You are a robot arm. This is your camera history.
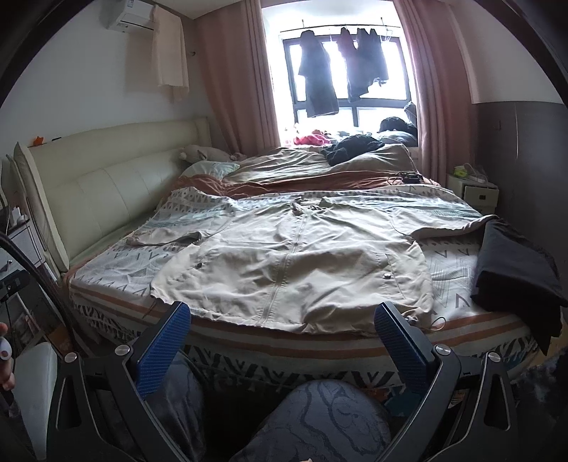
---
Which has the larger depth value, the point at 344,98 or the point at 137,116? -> The point at 344,98
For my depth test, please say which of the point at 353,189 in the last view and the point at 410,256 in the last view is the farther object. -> The point at 353,189 in the last view
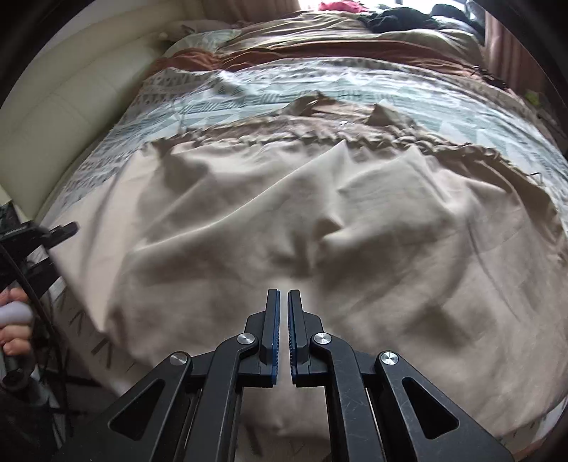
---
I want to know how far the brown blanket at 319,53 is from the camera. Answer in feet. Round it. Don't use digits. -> Two feet
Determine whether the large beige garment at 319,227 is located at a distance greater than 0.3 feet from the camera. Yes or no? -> Yes
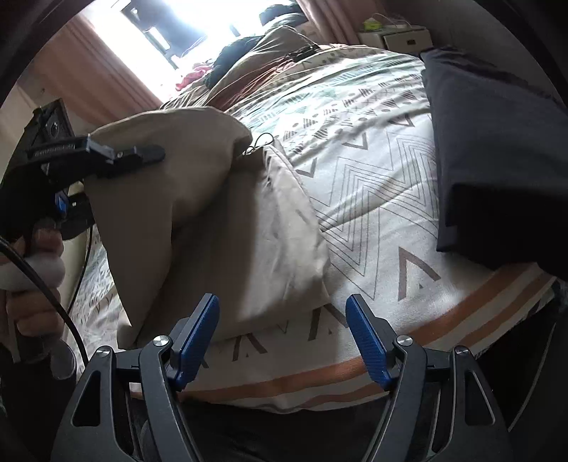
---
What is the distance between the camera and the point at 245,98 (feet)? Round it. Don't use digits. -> Three feet
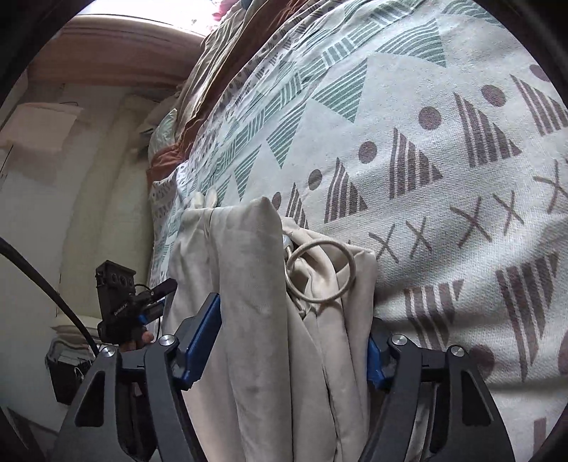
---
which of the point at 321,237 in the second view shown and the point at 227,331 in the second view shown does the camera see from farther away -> The point at 321,237 in the second view shown
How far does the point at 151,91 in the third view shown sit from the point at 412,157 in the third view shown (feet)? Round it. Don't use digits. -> Six feet
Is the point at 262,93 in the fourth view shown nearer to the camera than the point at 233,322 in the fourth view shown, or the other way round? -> The point at 233,322 in the fourth view shown
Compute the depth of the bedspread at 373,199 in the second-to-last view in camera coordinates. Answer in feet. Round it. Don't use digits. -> One foot
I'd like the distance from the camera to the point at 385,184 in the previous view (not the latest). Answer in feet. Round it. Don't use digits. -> One foot
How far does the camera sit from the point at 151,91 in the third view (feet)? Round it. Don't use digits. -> Four feet
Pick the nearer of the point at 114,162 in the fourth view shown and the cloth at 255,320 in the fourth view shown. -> The cloth at 255,320 in the fourth view shown
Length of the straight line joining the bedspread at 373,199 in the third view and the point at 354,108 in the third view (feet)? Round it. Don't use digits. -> One foot
